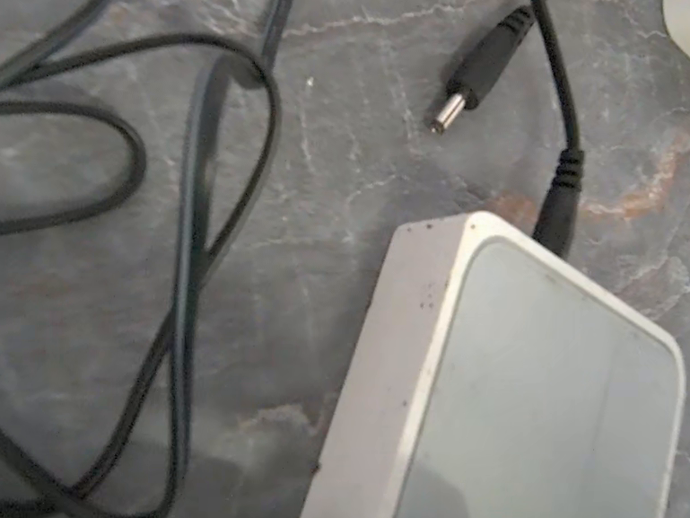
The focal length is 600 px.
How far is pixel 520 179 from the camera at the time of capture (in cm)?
13.9

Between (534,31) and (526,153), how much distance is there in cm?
2.9

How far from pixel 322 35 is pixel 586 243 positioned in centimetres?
8.2

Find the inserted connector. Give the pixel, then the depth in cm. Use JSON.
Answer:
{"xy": [563, 193], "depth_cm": 13.3}

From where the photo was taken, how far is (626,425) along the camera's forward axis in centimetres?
11.7

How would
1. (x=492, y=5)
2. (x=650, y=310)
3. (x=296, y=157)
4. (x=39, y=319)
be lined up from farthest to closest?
1. (x=650, y=310)
2. (x=492, y=5)
3. (x=296, y=157)
4. (x=39, y=319)

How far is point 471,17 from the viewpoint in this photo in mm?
134

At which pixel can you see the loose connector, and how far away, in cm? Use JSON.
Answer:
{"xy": [468, 85], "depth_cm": 12.3}

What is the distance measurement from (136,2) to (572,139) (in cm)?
9.9

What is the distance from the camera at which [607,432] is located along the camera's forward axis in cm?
11.4

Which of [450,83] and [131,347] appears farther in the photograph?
[450,83]

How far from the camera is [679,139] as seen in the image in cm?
17.2

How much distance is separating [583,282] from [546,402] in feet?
0.075

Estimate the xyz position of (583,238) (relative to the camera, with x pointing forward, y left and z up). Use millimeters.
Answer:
(150, -60, 5)

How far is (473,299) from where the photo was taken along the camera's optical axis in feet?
0.329

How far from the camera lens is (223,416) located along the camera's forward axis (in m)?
0.103

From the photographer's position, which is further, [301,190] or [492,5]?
[492,5]

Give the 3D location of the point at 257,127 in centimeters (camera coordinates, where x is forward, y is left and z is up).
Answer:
(10.7, 1.5, 2.2)

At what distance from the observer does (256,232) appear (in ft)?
0.350
